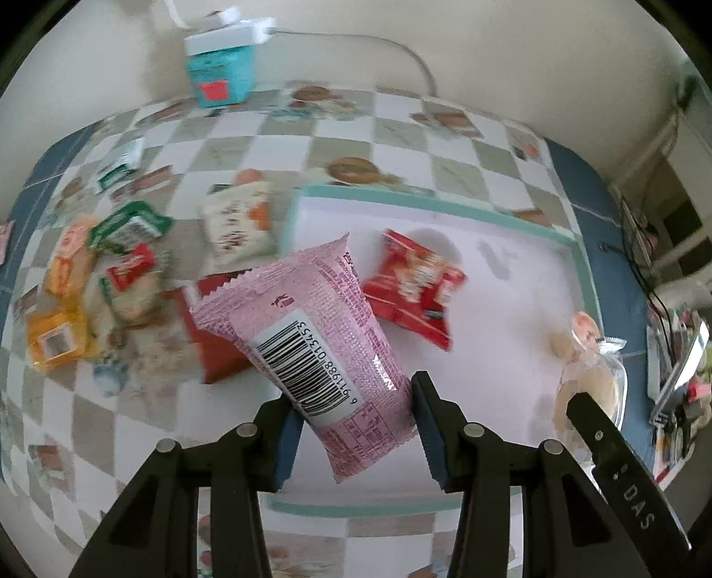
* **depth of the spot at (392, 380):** 102 mm
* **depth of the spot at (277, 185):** 244 mm
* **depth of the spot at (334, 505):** 149 mm
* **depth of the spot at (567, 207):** 294 mm
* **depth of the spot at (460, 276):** 187 mm
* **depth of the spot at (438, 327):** 171 mm
